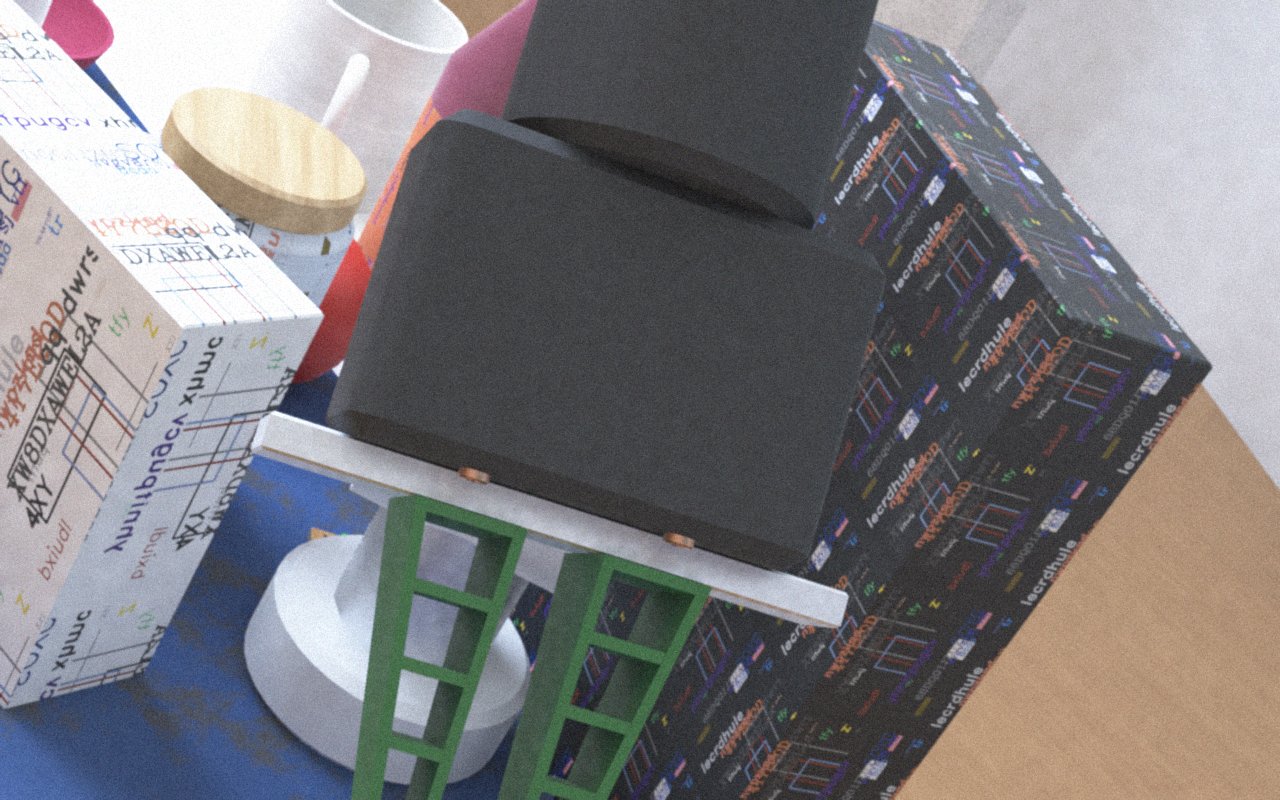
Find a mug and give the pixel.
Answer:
(360,72)

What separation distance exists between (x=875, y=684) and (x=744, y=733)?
0.048 metres

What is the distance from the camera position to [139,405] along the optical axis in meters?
0.629

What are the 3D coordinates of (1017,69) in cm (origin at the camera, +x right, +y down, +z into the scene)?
(89.9, -78.7, 511.8)

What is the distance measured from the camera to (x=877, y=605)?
645 mm

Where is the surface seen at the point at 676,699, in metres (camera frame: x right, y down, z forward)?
(0.012, 0.101, 0.725)

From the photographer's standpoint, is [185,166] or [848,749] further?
[185,166]

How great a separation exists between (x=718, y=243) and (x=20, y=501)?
0.392 m

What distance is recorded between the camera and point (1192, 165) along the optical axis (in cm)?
441.7

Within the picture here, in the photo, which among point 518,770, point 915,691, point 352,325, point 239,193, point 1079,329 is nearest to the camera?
point 518,770

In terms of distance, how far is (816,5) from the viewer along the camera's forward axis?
1.103ft

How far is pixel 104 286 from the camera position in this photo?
633 mm

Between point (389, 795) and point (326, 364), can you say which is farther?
point (326, 364)

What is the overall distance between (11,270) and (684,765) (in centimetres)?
26.7

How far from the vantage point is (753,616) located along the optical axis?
0.697 meters

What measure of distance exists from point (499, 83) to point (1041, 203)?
12.02 inches

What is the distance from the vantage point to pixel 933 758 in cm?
255.8

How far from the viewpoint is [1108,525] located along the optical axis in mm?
3392
